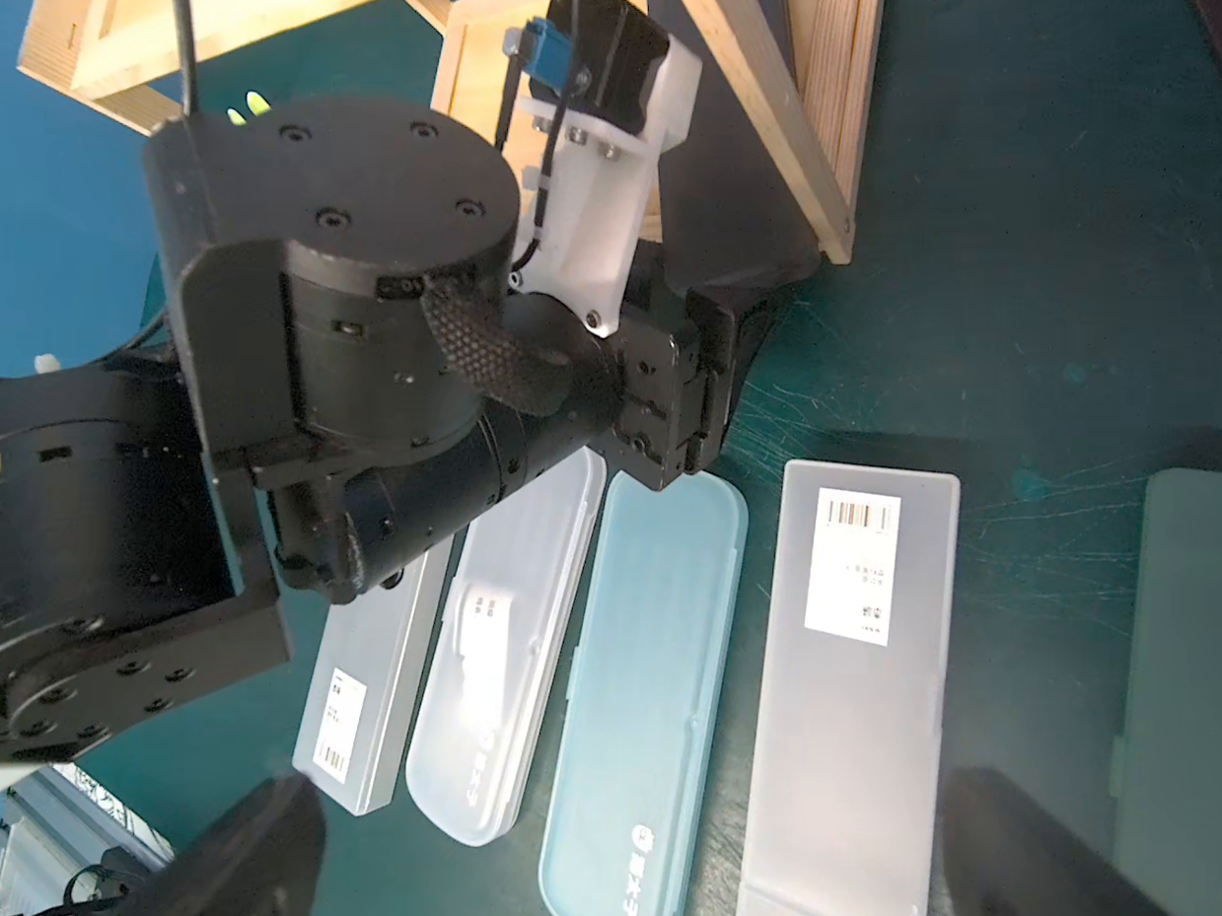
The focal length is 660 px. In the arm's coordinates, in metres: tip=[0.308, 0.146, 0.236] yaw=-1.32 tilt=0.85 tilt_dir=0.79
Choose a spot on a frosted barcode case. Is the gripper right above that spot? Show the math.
Frosted barcode case: at (526, 543)
Where the gripper would land: (871, 696)
Offset right in the image ≈ -0.186 m
Offset up in the image ≈ 0.067 m
Image right, in the arm's axes = (cos(yaw), sin(yaw)) = (cos(-1.32), sin(-1.32)) = (0.248, -0.969)
Image up, in the arm's axes = (-sin(yaw), cos(yaw)) = (0.969, 0.248)
Move = offset right · image right + offset up · image up = -0.186 · (0.248, -0.969) + 0.067 · (0.969, 0.248) = (0.019, 0.197) m
Target = tip + move = (0.308, 0.146) + (0.019, 0.197) = (0.327, 0.343) m
Length of the move = √(0.019² + 0.197²) = 0.198 m
Lined up (within 0.02 m)? 0.198 ≥ 0.02, so no
